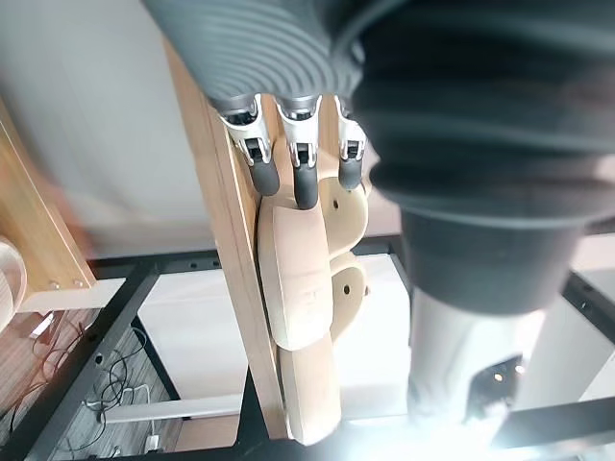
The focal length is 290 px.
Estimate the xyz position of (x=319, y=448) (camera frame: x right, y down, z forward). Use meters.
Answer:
(0.002, 0.117, 0.162)

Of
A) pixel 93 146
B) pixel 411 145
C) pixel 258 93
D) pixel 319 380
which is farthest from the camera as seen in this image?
pixel 93 146

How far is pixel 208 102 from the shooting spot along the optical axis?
0.08 meters

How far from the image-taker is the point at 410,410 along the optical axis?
8.3 cm

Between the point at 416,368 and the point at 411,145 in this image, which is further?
the point at 416,368

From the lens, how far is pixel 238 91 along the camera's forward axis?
2.78 inches

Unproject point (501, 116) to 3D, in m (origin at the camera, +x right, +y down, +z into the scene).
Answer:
(0.028, -0.018, 0.043)

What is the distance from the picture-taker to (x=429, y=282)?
62mm

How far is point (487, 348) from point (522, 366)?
13 mm

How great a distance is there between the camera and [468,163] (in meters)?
0.05

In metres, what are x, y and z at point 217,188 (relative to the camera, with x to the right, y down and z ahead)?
(-0.030, -0.016, 0.089)

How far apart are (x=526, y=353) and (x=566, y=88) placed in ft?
0.17

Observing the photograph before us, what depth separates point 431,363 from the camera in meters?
0.07

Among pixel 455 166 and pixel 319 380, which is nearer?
pixel 455 166

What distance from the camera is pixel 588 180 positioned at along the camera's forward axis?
0.04m

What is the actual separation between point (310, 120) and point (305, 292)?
0.07 m

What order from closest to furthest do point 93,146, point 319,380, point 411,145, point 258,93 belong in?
1. point 411,145
2. point 258,93
3. point 319,380
4. point 93,146

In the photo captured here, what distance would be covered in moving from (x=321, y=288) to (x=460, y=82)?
0.334 ft

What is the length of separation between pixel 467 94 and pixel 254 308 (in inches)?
4.19

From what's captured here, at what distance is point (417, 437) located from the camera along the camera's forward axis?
0.08m

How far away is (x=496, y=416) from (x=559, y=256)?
0.06m

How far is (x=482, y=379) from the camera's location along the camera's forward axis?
0.07 metres
